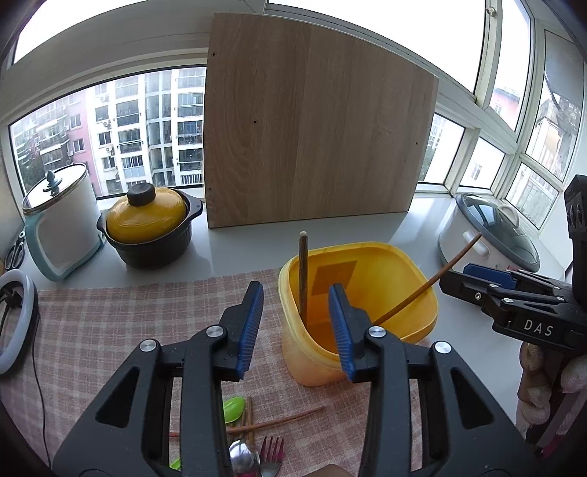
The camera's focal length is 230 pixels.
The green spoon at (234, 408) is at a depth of 0.189 m.
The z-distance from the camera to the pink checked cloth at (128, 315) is 0.249 m.
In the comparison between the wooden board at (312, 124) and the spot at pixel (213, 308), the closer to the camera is the spot at pixel (213, 308).
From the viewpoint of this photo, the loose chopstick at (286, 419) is 0.185 m away.
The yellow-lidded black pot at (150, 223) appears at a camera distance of 0.288 m.
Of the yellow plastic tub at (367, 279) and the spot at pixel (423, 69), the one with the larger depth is the spot at pixel (423, 69).
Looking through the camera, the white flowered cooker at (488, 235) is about 0.302 m away.
